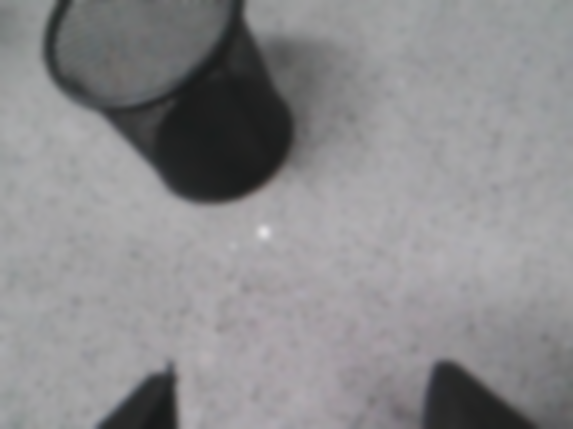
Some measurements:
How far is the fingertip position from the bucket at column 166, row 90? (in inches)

Approximately 5.8 inches

